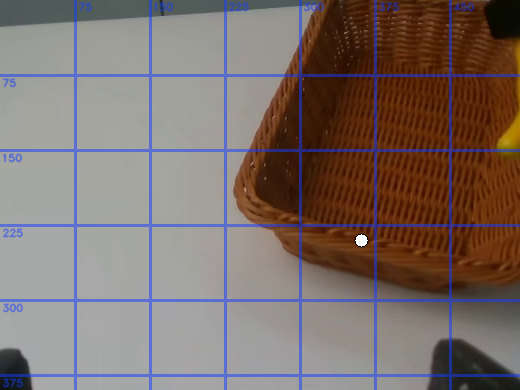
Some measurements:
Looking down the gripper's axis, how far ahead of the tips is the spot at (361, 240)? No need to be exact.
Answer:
20 cm
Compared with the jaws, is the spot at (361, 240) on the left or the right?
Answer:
Right
